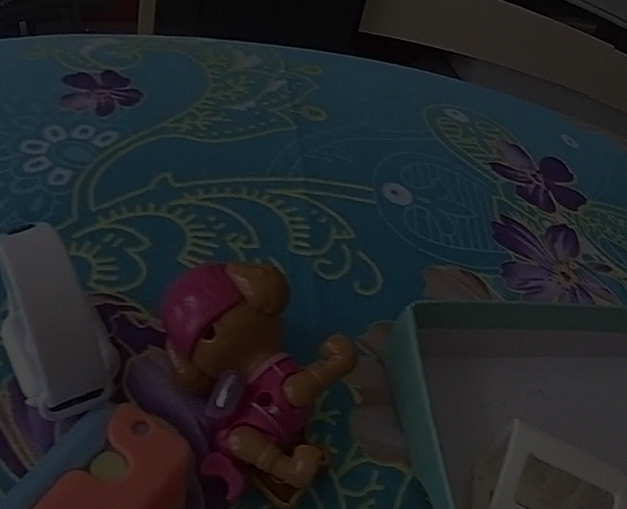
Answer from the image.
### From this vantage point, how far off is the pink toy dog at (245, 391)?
Depth: 171 millimetres.

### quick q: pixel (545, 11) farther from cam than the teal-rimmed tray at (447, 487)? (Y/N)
Y

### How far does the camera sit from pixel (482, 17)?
Around 1268 millimetres.

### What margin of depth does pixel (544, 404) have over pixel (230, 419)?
About 57 millimetres.

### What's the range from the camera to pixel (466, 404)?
That's 210 millimetres.

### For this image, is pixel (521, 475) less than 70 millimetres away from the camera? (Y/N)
N

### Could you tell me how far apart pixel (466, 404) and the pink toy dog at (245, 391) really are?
That's roughly 88 millimetres.

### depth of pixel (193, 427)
182 millimetres, roughly.

